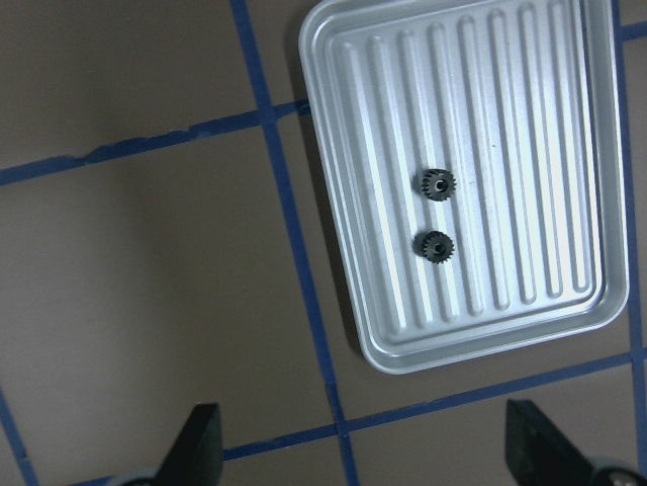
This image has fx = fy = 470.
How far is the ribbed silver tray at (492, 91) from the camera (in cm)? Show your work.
Actual span ≈ 20.4 cm
Opposite edges: (329, 189), (620, 169)
Span in pixels = sqrt((620 - 329)^2 + (189 - 169)^2) = 292 px
Distance from the camera = focal length * actual span / span in pixels = 470 * 20.4 / 292 = 32.8 cm
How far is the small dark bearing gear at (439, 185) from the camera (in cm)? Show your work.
Actual span ≈ 2.3 cm
Opposite edges: (422, 185), (455, 185)
Span in pixels = 455 - 422 = 33 px
Distance from the camera = focal length * actual span / span in pixels = 470 * 2.3 / 33 = 32.8 cm
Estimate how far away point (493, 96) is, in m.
0.317
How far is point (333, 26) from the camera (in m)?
0.300
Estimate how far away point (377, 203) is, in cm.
32.9
